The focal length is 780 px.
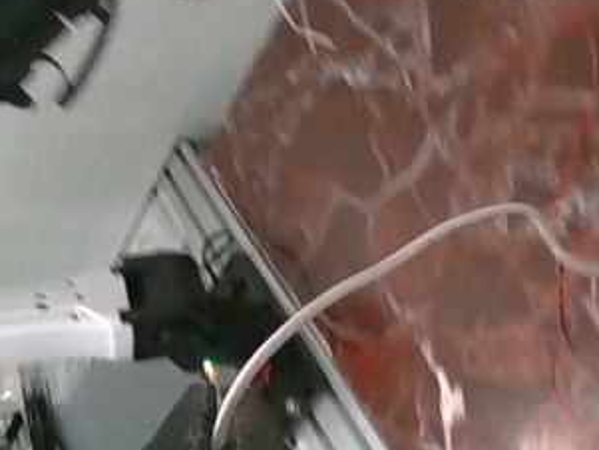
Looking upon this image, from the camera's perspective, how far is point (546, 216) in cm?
51.7

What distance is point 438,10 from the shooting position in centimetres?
63.9

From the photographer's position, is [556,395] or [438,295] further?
[438,295]

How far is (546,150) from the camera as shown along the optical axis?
530 mm

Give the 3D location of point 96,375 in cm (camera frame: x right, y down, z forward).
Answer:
(-25.6, 18.9, 95.4)

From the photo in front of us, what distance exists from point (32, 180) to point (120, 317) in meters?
0.351

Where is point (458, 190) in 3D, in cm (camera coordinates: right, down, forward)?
(11.3, -2.4, 57.9)

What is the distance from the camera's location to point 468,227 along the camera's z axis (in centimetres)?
56.4

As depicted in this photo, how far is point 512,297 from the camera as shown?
0.521m

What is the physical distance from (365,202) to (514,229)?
0.151 meters

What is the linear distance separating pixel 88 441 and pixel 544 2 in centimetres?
70.4

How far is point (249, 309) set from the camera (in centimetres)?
69.6

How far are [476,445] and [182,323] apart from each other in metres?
0.238

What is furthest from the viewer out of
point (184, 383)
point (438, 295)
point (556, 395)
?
point (184, 383)

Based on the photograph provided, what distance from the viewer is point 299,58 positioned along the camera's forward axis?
77.6 cm

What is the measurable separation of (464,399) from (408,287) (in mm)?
100

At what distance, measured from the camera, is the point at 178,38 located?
2.801ft

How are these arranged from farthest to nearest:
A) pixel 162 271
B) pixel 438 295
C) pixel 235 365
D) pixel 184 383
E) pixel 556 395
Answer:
pixel 184 383 > pixel 235 365 > pixel 162 271 > pixel 438 295 > pixel 556 395

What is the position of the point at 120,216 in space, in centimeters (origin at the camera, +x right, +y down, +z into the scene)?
(-22.1, -1.1, 95.3)

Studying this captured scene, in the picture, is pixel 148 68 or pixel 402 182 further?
pixel 148 68

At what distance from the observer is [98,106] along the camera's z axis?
85.9 cm

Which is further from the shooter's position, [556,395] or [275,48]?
[275,48]

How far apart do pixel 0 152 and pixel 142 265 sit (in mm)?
315
